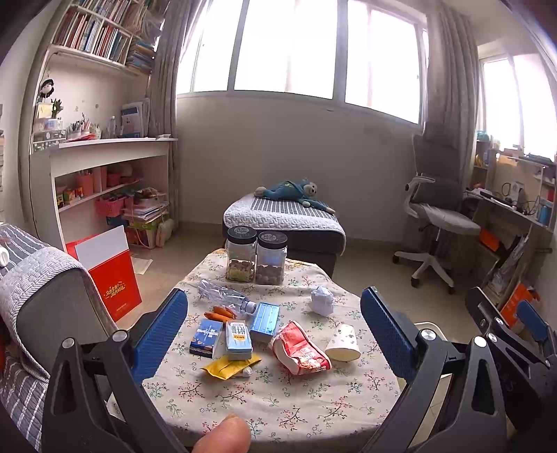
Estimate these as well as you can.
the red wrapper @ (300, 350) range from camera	41 centimeters.
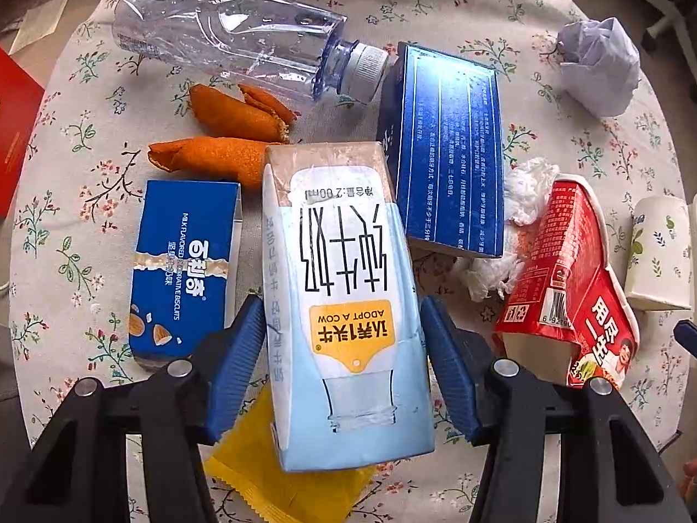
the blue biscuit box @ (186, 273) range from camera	15 centimeters.
